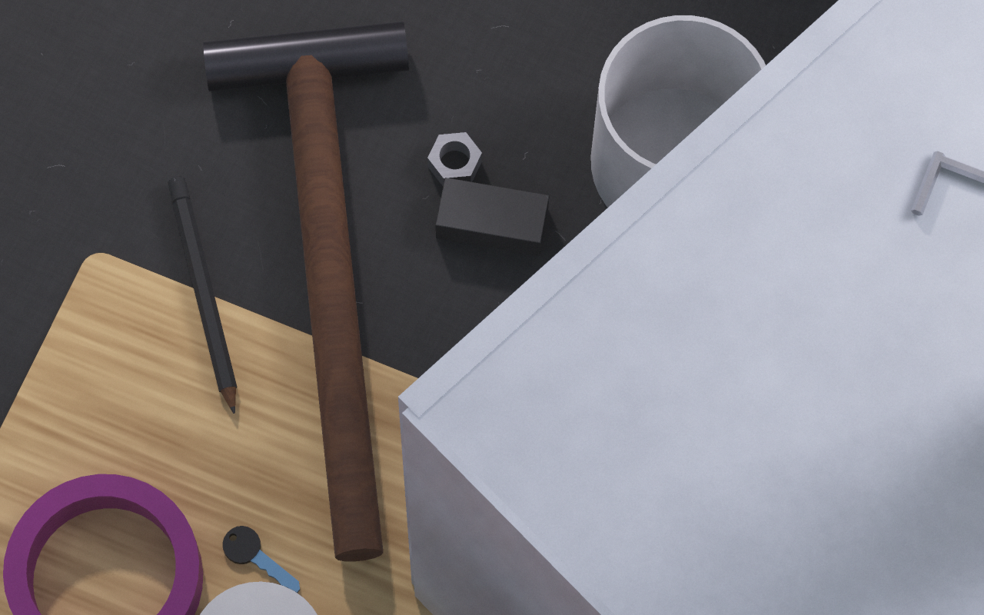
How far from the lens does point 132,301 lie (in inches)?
58.31

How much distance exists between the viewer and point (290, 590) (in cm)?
141.0

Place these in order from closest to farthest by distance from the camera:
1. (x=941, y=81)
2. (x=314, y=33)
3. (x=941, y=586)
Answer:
(x=941, y=586) < (x=941, y=81) < (x=314, y=33)

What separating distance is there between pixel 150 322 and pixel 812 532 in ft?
1.60

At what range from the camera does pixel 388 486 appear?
1449 millimetres

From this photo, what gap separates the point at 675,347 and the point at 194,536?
392mm

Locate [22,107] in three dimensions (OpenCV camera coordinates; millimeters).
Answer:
(-258, -110, 1521)

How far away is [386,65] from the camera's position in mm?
1509

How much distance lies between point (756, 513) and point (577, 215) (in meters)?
0.41

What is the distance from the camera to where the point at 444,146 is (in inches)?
59.20

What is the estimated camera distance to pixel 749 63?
1449 mm

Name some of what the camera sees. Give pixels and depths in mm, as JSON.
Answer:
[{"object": "nut", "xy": [454, 144], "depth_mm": 1507}, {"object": "block", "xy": [492, 216], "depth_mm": 1480}]

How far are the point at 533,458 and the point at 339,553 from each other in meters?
0.32

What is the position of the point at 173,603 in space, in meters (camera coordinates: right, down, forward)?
(-0.162, 0.150, 1.402)

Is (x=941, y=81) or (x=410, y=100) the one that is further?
(x=410, y=100)

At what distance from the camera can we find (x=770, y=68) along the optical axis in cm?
117.9

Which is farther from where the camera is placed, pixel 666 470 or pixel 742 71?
pixel 742 71

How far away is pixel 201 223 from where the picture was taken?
1.50 metres
